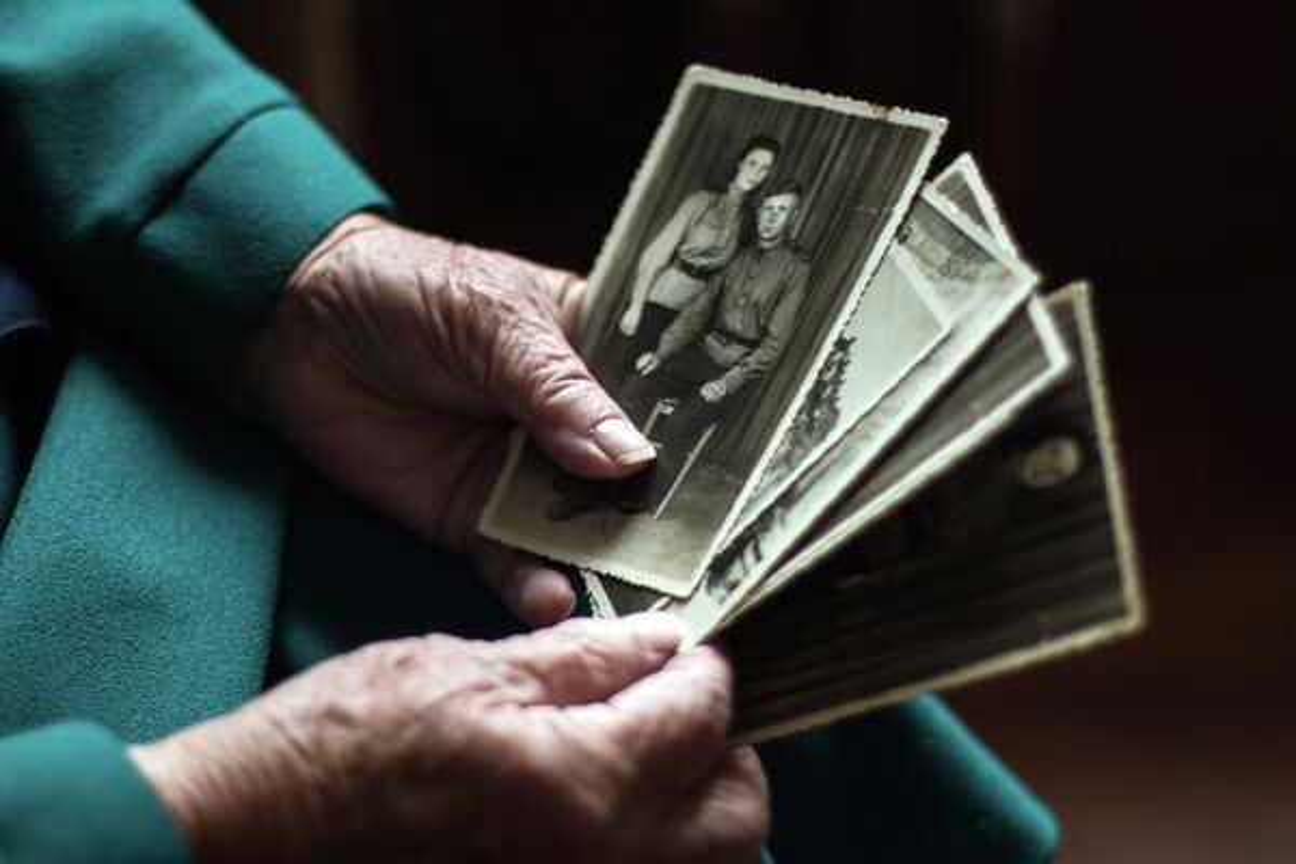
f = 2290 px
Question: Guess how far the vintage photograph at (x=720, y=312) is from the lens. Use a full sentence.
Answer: From where the picture was taken, the vintage photograph at (x=720, y=312) is about 58.4 centimeters away.

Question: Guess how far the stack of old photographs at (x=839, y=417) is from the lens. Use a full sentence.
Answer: From where the picture was taken, the stack of old photographs at (x=839, y=417) is about 54.3 centimeters away.

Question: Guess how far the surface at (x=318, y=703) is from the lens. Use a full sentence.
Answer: From where the picture was taken, the surface at (x=318, y=703) is about 49.0 centimeters away.

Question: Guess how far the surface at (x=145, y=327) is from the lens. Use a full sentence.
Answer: From where the picture was taken, the surface at (x=145, y=327) is about 61.0 centimeters away.

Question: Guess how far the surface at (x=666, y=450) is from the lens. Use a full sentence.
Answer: From where the picture was taken, the surface at (x=666, y=450) is about 57.2 centimeters away.

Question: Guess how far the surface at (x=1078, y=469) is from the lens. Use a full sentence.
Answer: From where the picture was taken, the surface at (x=1078, y=469) is about 50.6 centimeters away.

